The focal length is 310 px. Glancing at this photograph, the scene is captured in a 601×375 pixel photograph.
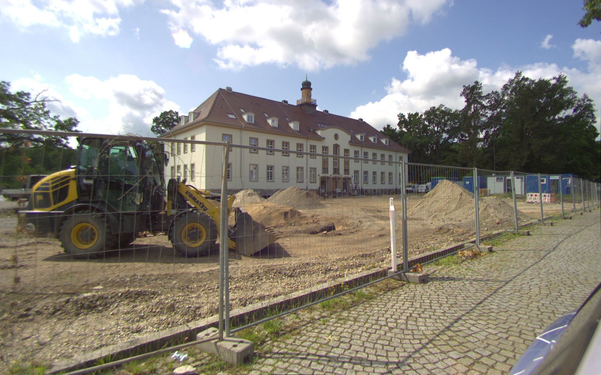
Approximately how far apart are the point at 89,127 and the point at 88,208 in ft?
16.0

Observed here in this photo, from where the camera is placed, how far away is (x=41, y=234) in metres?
6.38

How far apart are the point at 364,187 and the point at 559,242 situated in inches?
2114

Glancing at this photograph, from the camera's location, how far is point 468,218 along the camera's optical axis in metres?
15.2

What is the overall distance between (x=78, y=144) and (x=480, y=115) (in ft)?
242

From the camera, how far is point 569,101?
58.7 m

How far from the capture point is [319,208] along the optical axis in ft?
86.7

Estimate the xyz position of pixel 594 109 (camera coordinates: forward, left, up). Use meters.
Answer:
(57.46, -55.06, 13.20)

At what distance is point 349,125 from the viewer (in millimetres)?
65554

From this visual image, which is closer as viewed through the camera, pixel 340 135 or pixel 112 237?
pixel 112 237

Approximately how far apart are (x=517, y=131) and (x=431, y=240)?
208 ft

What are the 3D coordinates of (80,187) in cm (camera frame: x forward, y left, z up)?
(655, 455, -6)

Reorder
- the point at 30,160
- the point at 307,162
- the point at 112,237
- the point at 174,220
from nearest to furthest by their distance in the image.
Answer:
the point at 30,160 < the point at 174,220 < the point at 112,237 < the point at 307,162

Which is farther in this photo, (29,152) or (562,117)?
(562,117)

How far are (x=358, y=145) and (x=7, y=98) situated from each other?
5969cm

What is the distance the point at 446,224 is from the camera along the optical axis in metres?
12.7

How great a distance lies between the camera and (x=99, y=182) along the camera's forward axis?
6.54m

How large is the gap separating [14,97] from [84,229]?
61788 mm

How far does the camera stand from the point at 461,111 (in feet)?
231

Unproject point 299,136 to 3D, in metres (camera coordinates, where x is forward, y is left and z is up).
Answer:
(50.10, -0.41, 7.42)

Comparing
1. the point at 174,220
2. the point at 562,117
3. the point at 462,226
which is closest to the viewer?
the point at 174,220

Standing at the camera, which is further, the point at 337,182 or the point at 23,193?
the point at 337,182

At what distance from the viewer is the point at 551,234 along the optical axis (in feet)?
31.0
